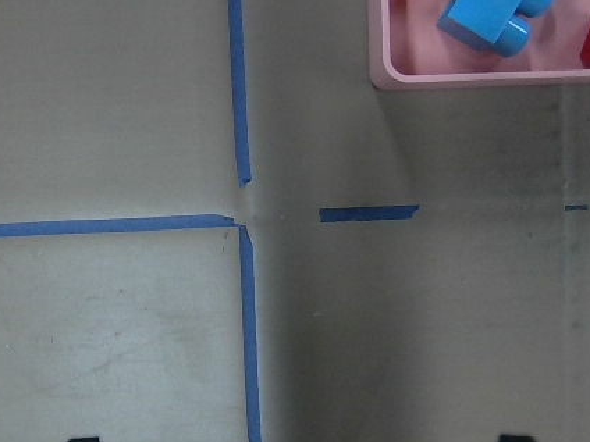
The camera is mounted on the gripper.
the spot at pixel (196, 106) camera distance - 472 millimeters
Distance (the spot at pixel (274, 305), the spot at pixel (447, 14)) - 239 millimeters
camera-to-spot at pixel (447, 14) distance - 443 millimeters
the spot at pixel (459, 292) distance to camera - 492 millimeters
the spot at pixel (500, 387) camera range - 499 millimeters
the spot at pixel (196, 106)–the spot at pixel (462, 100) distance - 195 millimeters
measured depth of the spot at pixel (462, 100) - 481 millimeters
